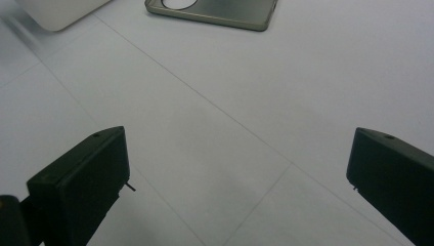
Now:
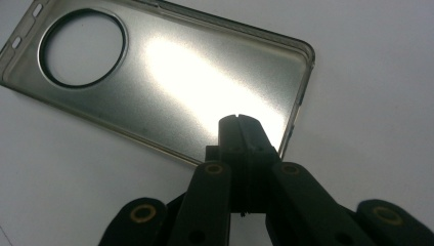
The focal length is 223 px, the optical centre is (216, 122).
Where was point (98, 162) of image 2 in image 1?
[191, 32]
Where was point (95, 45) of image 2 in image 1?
out of view
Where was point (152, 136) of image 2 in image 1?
[214, 22]
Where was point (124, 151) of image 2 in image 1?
[202, 28]
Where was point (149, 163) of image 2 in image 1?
[213, 30]
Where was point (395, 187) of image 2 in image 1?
[316, 27]
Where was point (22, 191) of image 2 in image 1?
[157, 44]
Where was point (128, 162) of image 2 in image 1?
[204, 31]
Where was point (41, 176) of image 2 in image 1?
[165, 39]
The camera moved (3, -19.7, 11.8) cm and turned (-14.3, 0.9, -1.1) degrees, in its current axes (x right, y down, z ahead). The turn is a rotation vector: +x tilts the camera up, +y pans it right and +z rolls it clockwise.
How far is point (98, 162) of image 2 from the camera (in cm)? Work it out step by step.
Match in image 1: (191, 32)
Lens distortion: small
Without the rotation = (191, 32) rotated by (14.3, -0.9, 1.1) degrees = (186, -43)
Parallax in y = -43 − 162 = -205 px
Pixels from centre = -43 − 122 = -165 px
Depth = (focal length × move down − pixels from centre × move ahead) / parallax = (223 × (-19.7) − (-165) × 11.8) / (-205) = (-4393.1 − (-1947)) / (-205) = -2446.1 / (-205) = 11.9 cm
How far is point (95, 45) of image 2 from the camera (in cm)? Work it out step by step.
Match in image 1: out of view, so can't triangulate
Depth ≈ 13.7 cm
